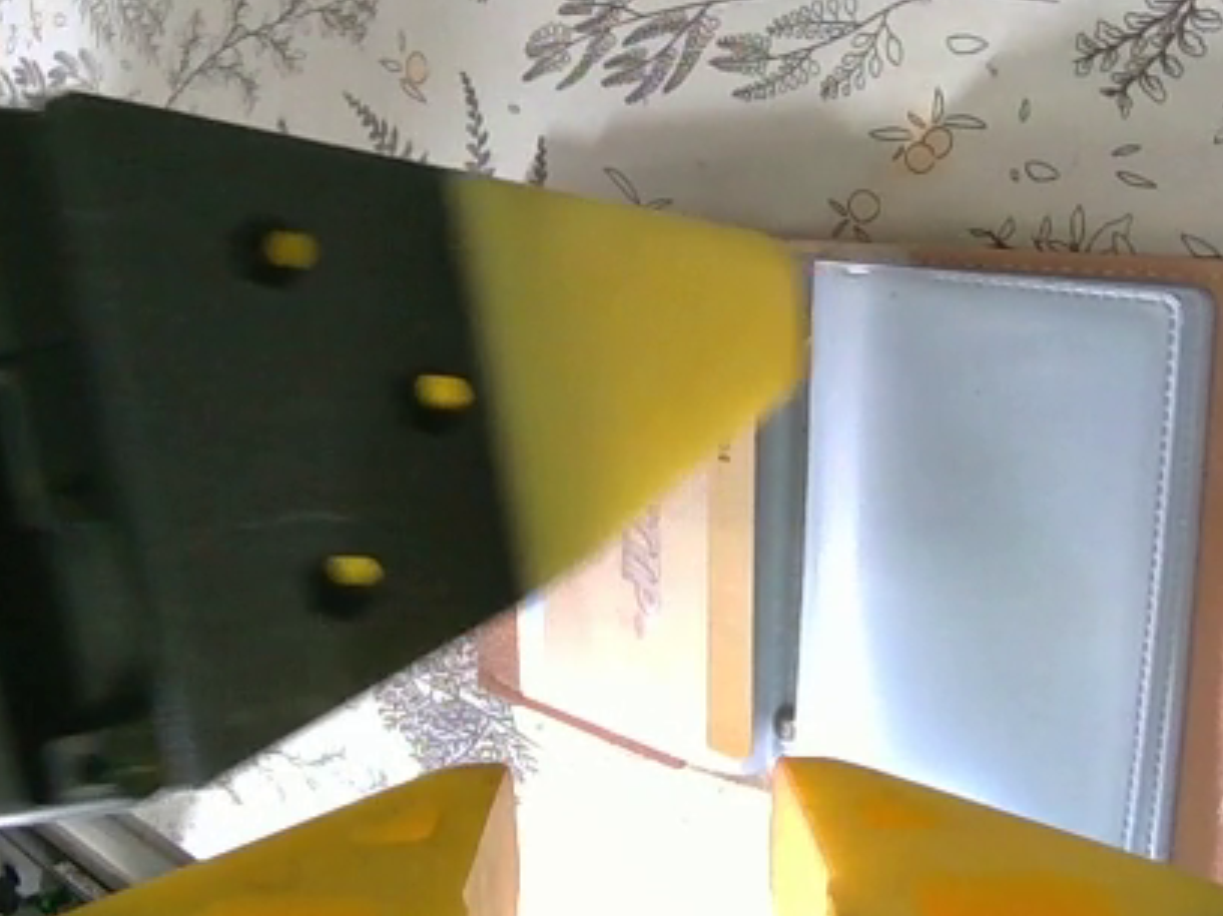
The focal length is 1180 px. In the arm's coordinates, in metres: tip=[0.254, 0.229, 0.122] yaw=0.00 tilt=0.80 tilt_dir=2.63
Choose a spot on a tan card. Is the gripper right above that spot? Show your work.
Tan card: at (683, 608)
Going straight down, the gripper lands at: (1107, 572)
Offset right in the image: about -0.078 m
Offset up in the image: about -0.018 m
Image right, in the arm's axes = (cos(yaw), sin(yaw)) = (cos(0.00), sin(0.00)) = (1.000, 0.000)
Image up, in the arm's axes = (-sin(yaw), cos(yaw)) = (0.000, 1.000)
Move = offset right * image right + offset up * image up = -0.078 * (1.000, 0.000) + (-0.018) * (0.000, 1.000) = (-0.078, -0.018) m
Goal = tip + move = (0.254, 0.229) + (-0.078, -0.018) = (0.176, 0.211) m
Distance to move = sqrt((-0.078)^2 + (-0.018)^2) = 0.080 m
Lined up (within 0.02 m)? 0.080 >= 0.02, so no
